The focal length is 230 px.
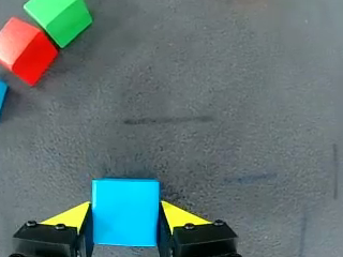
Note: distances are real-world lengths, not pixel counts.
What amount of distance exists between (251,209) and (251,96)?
0.230 ft

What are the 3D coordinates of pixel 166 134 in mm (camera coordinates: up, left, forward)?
(-3, 3, 130)

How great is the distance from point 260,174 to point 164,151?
0.062 meters

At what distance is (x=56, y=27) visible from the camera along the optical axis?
11.5 centimetres

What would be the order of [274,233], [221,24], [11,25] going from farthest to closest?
[221,24] > [274,233] > [11,25]

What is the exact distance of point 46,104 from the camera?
127 mm

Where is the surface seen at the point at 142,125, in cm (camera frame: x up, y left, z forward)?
(0.2, 1.7, 12.9)

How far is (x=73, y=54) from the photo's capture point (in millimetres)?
134

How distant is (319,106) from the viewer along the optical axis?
14.2 centimetres

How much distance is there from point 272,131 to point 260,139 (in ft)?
0.033

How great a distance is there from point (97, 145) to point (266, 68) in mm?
121

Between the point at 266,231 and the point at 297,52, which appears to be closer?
the point at 266,231

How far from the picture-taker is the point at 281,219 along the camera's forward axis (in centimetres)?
12.6

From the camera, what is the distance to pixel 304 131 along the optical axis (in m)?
0.138

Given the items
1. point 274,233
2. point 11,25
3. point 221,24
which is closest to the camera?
point 11,25

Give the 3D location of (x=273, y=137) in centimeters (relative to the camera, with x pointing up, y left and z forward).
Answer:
(-0.6, -6.6, 13.5)

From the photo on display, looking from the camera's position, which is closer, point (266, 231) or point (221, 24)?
point (266, 231)

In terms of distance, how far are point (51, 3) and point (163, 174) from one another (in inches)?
4.89

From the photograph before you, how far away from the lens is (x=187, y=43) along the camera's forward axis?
14.1cm

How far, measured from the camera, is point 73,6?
11.2 centimetres

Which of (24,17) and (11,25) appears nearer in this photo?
(11,25)

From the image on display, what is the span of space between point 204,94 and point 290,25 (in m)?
0.101

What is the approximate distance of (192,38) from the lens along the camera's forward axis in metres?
0.142
